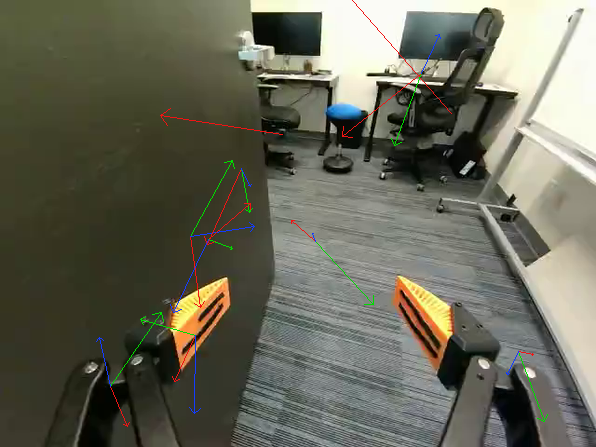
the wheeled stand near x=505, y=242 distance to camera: 1.36 m.
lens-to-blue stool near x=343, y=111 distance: 1.94 m.
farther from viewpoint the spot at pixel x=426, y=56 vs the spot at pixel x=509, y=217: The spot at pixel x=426, y=56.
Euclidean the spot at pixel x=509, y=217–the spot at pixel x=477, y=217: 0.25 m.
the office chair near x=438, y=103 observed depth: 1.74 m.
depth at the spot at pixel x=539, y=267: 1.20 m.
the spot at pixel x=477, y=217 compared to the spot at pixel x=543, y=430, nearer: The spot at pixel x=543, y=430.
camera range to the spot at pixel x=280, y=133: 2.06 m.
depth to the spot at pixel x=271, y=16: 2.23 m.
